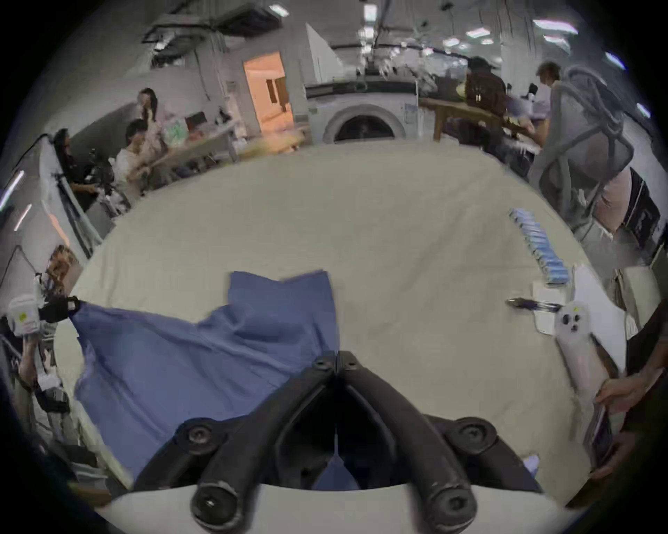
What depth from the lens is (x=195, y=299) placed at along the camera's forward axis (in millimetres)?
265

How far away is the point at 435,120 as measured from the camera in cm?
79.2

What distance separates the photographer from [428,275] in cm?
24.2

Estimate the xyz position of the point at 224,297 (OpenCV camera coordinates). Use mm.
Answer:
(-162, 44, 261)

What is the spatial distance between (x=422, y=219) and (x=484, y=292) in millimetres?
164

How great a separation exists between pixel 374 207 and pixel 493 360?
311 mm

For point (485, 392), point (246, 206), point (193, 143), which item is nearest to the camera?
point (485, 392)

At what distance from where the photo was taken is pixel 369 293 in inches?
9.36

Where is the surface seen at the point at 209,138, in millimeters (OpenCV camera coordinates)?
(-632, -656, 739)

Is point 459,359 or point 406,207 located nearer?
point 459,359

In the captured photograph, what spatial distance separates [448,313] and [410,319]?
1.94 inches

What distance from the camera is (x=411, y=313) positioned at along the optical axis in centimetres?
21.3

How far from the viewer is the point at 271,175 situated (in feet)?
1.802

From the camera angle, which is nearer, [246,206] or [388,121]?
[246,206]

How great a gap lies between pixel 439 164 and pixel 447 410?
60.3 cm

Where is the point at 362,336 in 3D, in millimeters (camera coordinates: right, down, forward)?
(31, 75, 205)

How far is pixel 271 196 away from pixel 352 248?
0.274 m

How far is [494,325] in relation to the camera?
0.593ft

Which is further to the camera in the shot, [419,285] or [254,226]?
[254,226]

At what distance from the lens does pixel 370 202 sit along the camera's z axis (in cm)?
36.9

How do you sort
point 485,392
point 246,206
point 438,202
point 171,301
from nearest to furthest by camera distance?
1. point 485,392
2. point 171,301
3. point 438,202
4. point 246,206

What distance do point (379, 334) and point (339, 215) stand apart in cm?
22.8

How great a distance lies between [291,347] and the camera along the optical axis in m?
0.186
